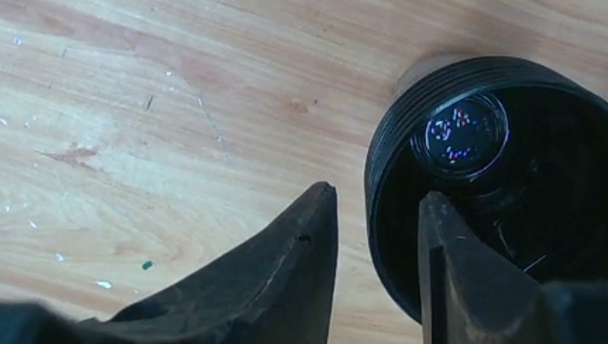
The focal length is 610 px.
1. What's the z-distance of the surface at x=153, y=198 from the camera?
About 32.4cm.
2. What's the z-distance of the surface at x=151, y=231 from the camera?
About 33.0cm.
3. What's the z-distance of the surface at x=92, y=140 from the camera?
About 31.5cm.
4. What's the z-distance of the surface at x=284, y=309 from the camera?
About 9.1cm.
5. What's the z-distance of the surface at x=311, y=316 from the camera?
About 11.7cm.
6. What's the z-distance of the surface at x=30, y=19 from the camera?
About 29.6cm.
